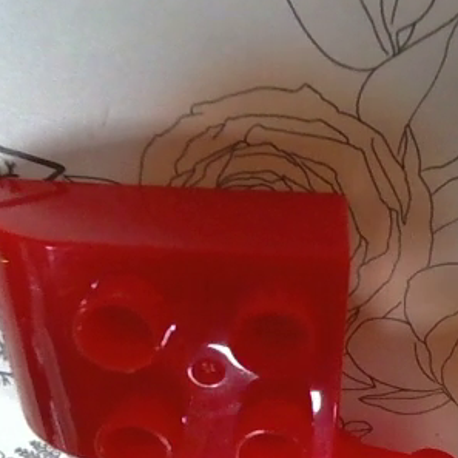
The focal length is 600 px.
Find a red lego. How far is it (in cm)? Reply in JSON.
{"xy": [173, 318], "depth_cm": 6.6}
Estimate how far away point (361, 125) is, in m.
0.074
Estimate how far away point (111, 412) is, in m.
0.072
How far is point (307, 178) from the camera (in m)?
0.078
